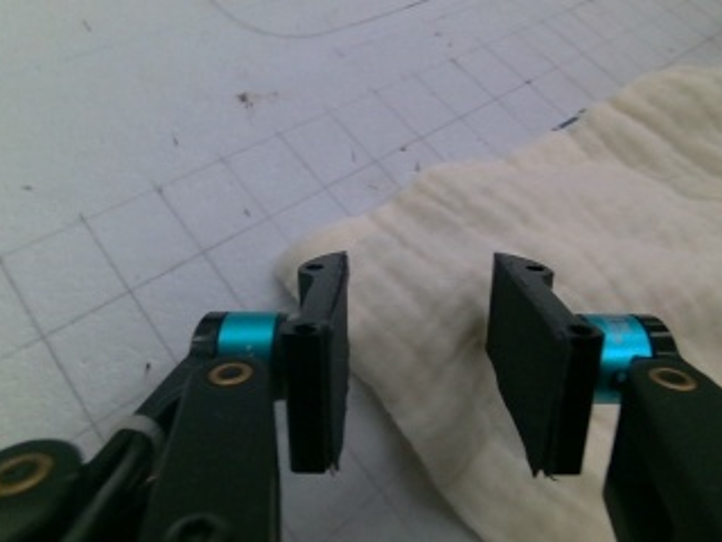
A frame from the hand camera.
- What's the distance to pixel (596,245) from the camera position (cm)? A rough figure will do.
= 13
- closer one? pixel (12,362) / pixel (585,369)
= pixel (585,369)
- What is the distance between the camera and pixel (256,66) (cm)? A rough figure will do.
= 17
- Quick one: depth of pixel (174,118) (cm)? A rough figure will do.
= 15
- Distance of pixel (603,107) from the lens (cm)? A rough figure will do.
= 18
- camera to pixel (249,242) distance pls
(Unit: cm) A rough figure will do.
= 13
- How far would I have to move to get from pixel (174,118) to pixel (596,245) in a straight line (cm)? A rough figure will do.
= 13
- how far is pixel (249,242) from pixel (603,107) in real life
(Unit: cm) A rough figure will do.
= 14
